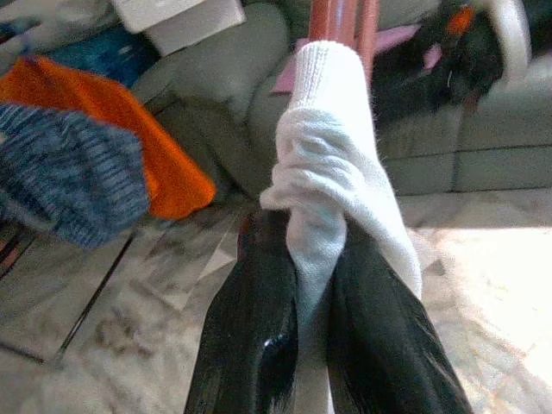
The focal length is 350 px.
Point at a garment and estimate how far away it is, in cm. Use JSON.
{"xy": [73, 183], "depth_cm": 79.4}
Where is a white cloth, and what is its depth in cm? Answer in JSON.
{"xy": [329, 172], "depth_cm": 7.1}
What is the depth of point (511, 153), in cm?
89.1
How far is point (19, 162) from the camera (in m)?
0.723
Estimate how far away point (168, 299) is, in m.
1.122
